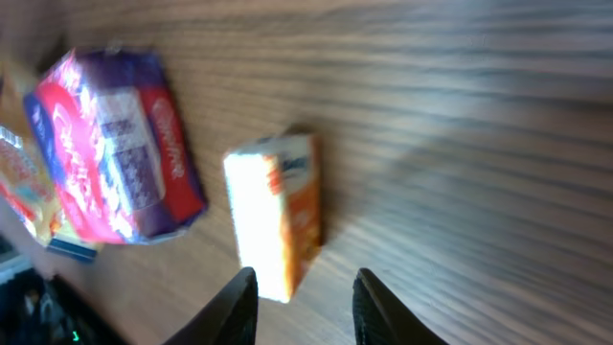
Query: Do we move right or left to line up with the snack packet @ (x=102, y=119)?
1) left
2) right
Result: 1)
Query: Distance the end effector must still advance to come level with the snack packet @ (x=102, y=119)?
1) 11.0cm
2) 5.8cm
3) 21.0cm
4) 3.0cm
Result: 1)
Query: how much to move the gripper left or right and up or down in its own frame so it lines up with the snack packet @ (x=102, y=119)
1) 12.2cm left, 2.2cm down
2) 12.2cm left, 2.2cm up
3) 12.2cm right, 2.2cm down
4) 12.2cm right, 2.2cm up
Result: 2)
